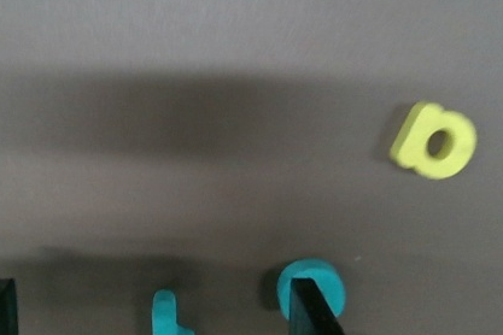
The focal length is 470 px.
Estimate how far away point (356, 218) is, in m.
0.18
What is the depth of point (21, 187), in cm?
17.7
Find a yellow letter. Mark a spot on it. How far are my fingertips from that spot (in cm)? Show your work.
Where the fingertips would meet: at (154, 289), depth ≈ 16.4 cm
Yellow letter: at (427, 119), depth ≈ 16.7 cm
Ahead = object depth − fingertip depth = 16.7 − 16.4 = 0.3 cm
Right of the fingertips ≈ 9.8 cm
Down from the fingertips ≈ -6.0 cm
Distance = √(ahead² + right² + down²) = √(0.3² + 9.8² + (-6.0)²) = 11.5 cm
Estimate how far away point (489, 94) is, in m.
0.17
